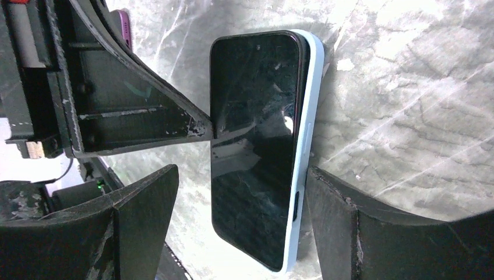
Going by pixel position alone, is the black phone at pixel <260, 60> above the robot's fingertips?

Yes.

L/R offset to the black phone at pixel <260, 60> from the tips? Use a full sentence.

Lining my fingers up with the black phone at pixel <260, 60> takes a sideways move of 0.010 m right.

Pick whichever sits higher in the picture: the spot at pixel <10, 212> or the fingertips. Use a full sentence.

In the picture, the fingertips appear higher than the spot at pixel <10, 212>.

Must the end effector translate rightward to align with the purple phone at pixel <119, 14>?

No.

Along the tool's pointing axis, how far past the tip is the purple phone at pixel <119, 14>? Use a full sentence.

Counting only the direction the gripper points, the purple phone at pixel <119, 14> is ahead of the jaw tips by 0.192 m.

